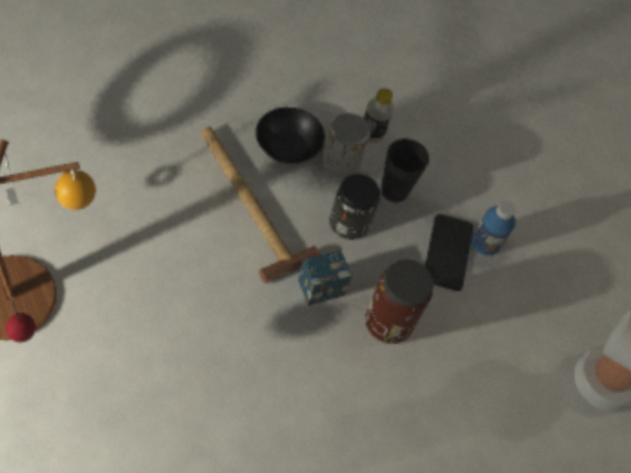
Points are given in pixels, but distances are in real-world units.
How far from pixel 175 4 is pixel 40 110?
393 mm

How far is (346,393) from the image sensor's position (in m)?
1.416

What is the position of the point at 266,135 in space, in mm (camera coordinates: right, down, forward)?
(-97, -195, 1652)

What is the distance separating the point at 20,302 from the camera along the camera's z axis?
1397 mm

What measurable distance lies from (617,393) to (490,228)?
34.0 centimetres

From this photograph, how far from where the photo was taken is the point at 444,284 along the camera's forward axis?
1.541 metres

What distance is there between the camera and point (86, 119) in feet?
5.337

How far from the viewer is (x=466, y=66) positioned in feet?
6.031

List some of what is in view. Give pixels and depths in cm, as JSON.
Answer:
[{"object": "bowl", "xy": [290, 135], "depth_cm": 167.1}, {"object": "bottle", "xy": [495, 228], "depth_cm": 152.5}, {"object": "ball", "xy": [75, 190], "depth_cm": 115.4}, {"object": "jar", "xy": [399, 301], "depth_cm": 135.0}]

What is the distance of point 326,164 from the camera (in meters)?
1.627

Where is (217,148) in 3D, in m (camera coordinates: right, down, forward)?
(-0.187, -0.166, 1.604)

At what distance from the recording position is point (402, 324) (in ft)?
4.609

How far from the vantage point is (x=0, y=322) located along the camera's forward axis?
1.374 metres

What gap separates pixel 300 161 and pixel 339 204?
0.480 ft
